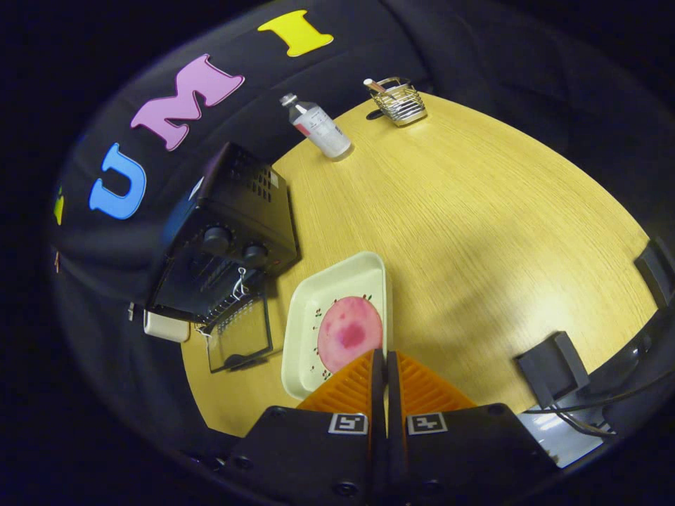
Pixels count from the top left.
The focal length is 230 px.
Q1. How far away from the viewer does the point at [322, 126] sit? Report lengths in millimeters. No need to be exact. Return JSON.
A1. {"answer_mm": 371}

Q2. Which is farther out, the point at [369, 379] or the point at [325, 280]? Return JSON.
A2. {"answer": "point at [325, 280]"}

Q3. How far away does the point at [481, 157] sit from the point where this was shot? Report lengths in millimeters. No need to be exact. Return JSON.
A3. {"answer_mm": 256}

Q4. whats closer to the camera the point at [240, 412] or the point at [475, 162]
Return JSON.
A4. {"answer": "point at [475, 162]"}

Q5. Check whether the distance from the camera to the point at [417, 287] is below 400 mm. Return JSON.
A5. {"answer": true}

